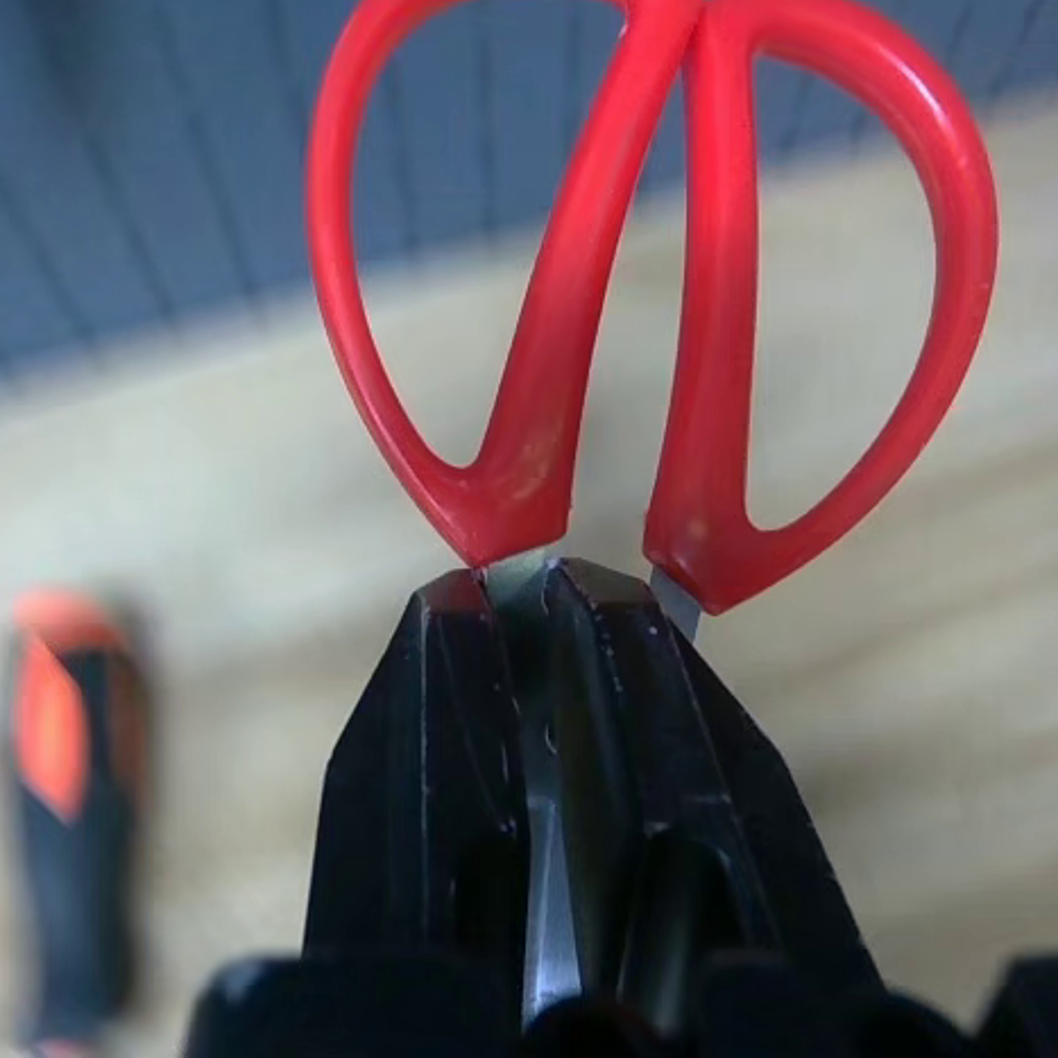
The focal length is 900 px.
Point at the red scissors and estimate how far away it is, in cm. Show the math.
Pixel: (501, 504)
Edge pixels: (310, 242), (982, 327)
Span in pixels = sqrt((982 - 310)**2 + (327 - 242)**2) = 677 px
True span ~ 7.6 cm
Distance = focal length * true span / span in pixels = 900 * 7.6 / 677 = 10.1 cm
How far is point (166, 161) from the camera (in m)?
0.214
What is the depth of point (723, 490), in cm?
9.6
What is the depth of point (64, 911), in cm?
17.6
